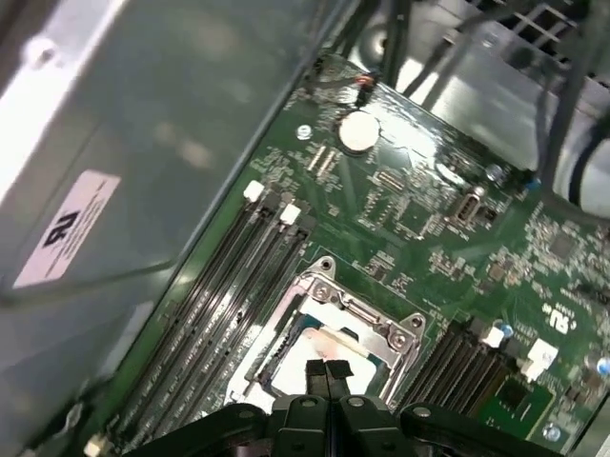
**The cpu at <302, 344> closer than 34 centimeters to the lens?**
yep

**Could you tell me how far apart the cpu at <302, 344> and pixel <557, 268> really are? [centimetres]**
14.0

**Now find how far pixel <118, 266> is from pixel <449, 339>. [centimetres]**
15.9

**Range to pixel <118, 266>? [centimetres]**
12.7

